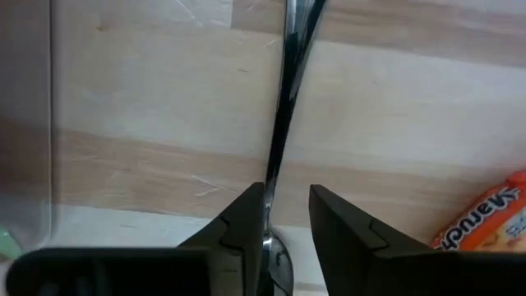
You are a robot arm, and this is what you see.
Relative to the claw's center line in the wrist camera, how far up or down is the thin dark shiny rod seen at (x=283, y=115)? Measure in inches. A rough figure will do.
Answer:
1 inch up
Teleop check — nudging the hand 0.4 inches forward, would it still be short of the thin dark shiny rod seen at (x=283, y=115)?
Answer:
yep
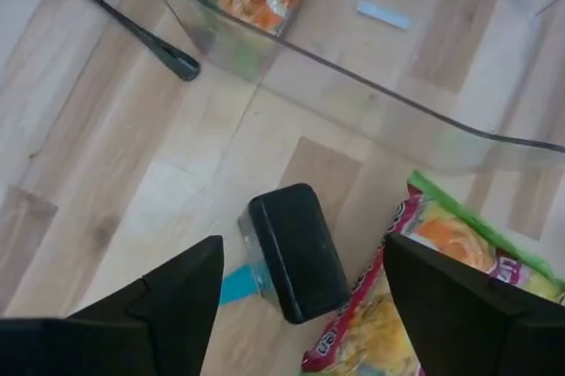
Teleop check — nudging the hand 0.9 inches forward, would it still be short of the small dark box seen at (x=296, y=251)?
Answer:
yep
